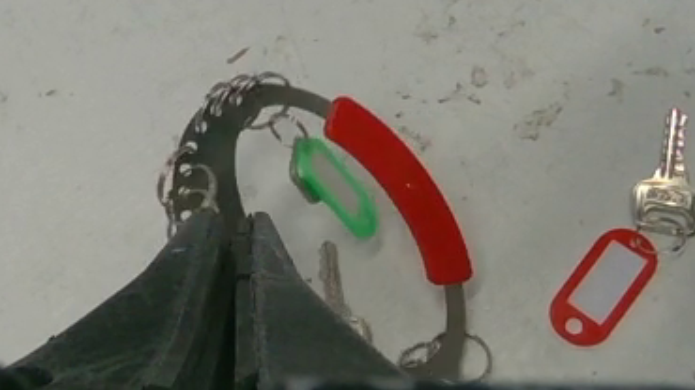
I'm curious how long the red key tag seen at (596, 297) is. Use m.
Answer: Best guess, 0.049 meters.
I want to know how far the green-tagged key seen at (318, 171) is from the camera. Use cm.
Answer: Somewhere near 33.5 centimeters.
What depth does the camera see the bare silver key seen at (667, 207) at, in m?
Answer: It's about 0.305 meters away.
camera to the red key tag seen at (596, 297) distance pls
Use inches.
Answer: I'd say 11.7 inches.
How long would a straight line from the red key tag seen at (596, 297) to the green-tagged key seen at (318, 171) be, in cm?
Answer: 11.5 centimeters or so.
